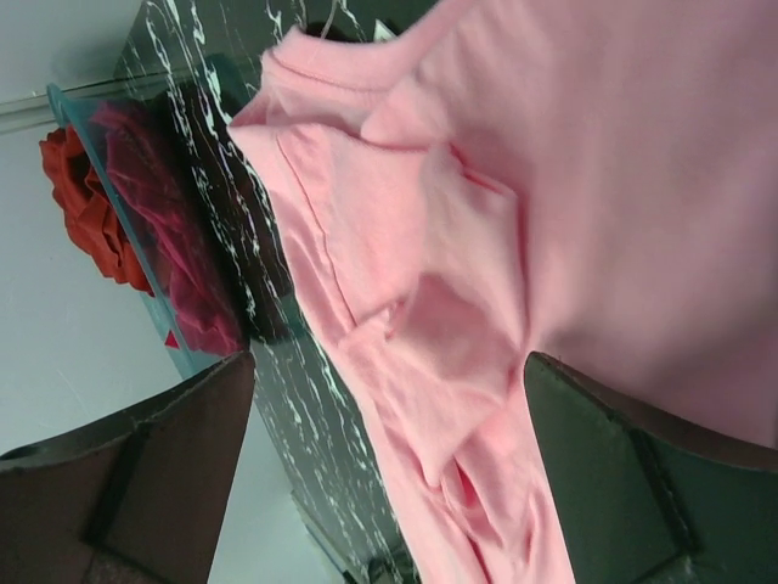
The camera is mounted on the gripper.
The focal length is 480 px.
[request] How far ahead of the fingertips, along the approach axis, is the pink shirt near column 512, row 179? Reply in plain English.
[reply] Roughly 3.7 centimetres.
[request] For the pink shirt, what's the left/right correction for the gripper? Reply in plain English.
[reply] It's 3.7 centimetres right.
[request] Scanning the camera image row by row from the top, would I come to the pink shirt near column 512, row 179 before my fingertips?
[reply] Yes.
